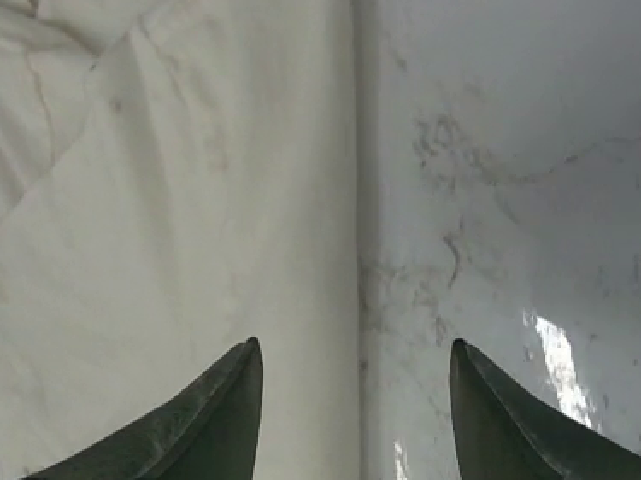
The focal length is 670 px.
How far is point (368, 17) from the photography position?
17.5 centimetres

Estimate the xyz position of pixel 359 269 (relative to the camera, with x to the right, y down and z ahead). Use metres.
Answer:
(0.012, 0.009, 0.194)

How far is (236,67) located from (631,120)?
0.117 metres

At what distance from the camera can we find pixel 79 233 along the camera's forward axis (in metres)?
0.283

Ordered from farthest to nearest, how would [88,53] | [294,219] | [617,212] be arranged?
[88,53]
[294,219]
[617,212]

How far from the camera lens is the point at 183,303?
9.70 inches

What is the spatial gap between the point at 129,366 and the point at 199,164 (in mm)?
102

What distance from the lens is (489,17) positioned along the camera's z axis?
0.507ft

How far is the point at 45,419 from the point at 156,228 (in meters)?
0.152

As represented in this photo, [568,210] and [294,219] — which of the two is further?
[294,219]

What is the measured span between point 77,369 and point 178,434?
23.5cm

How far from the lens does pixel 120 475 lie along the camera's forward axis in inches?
3.11

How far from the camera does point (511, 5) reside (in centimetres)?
15.1

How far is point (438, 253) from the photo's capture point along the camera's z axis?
0.578ft

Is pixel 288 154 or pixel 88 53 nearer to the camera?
pixel 288 154

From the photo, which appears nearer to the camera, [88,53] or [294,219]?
[294,219]

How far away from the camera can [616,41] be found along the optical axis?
0.138m

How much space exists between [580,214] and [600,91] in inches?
1.09

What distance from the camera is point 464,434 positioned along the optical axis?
12.6 cm

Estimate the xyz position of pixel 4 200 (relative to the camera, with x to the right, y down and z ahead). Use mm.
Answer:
(-144, -18, 314)

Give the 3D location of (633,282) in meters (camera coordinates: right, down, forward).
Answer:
(0.071, 0.010, 0.146)

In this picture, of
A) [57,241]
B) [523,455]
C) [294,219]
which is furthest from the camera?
[57,241]
